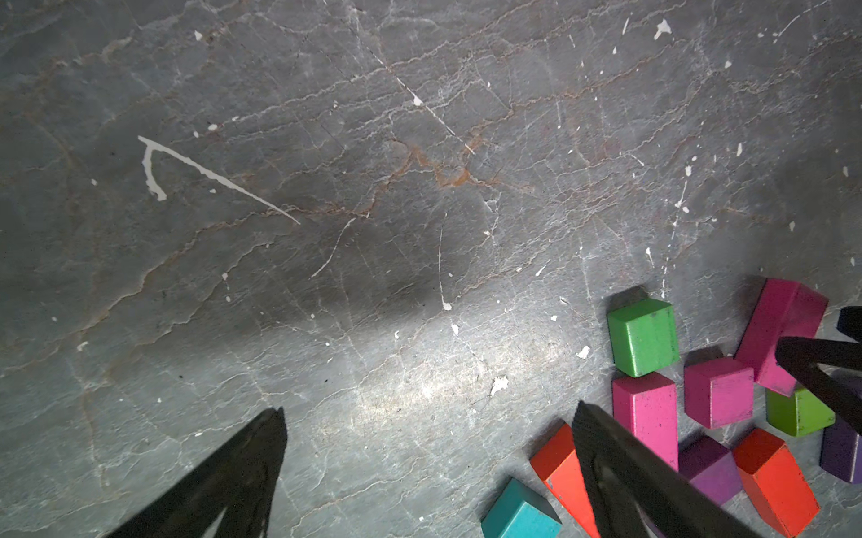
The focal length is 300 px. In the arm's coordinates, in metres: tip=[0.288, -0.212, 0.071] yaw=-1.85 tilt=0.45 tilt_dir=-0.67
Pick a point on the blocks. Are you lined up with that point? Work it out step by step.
Blocks: pixel (644, 338)
Going straight down, the gripper lands at: (408, 356)
Offset right in the picture ≈ 0.123 m
Offset up in the picture ≈ 0.006 m
Picture right, in the arm's axes = (cos(yaw), sin(yaw)) = (cos(-1.85), sin(-1.85)) = (-0.276, -0.961)
Picture up, in the arm's axes = (-sin(yaw), cos(yaw)) = (0.961, -0.276)
Move = offset right * picture right + offset up * picture up = 0.123 * (-0.276, -0.961) + 0.006 * (0.961, -0.276) = (-0.028, -0.120) m
Goal = tip + move = (0.288, -0.212) + (-0.028, -0.120) = (0.260, -0.332) m
Distance to move = sqrt((-0.028)^2 + (-0.120)^2) = 0.123 m
Lined up (within 0.02 m)? 0.123 >= 0.02, so no
